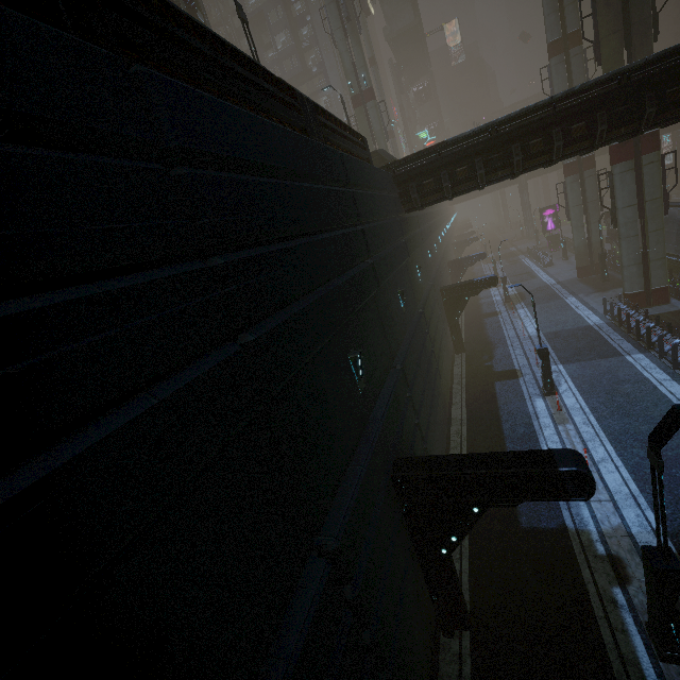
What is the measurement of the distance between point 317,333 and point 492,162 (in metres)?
12.2

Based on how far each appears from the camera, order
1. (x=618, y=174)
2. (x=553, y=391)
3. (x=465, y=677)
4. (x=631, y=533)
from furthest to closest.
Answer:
1. (x=618, y=174)
2. (x=553, y=391)
3. (x=631, y=533)
4. (x=465, y=677)

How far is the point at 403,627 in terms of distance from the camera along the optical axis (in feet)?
20.8

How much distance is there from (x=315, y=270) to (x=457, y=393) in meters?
15.7

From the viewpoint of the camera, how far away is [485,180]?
1377 centimetres

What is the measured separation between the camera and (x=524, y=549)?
9.86 m

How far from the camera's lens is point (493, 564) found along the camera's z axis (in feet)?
31.9

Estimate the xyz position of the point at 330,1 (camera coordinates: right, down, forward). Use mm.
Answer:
(-796, -29844, 29984)

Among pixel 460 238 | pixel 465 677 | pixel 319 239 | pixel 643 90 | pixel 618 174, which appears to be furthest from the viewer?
pixel 460 238

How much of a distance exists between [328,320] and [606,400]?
15.0 meters

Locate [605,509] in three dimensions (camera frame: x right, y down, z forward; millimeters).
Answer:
(7961, 5090, 10211)

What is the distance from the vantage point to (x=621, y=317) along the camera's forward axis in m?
20.3

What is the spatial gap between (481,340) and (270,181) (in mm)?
23431

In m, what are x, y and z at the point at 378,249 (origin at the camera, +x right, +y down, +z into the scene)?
(1.15, -2.70, 10.11)

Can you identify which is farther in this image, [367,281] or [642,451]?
[642,451]

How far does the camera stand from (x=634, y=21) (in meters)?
17.6

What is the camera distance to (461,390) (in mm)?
19406

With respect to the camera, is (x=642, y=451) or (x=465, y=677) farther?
(x=642, y=451)

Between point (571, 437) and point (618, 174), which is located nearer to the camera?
point (571, 437)

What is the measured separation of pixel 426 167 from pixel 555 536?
13.7 meters

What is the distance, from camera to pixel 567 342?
20.8 meters

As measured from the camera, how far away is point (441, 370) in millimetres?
16828

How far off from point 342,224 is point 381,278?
2.43 m
